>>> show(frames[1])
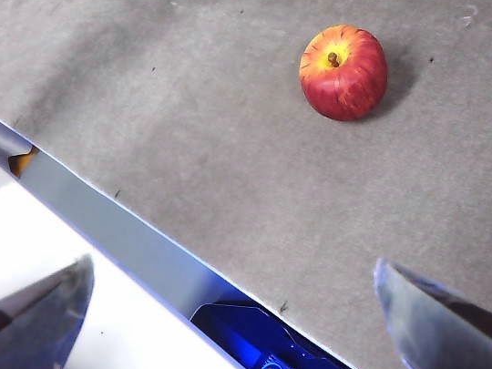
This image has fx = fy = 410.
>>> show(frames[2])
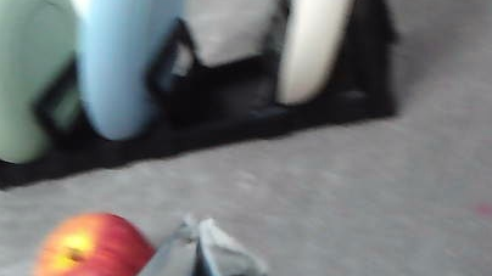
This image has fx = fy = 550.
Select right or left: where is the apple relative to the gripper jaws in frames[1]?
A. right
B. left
A
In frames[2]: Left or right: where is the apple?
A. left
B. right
A
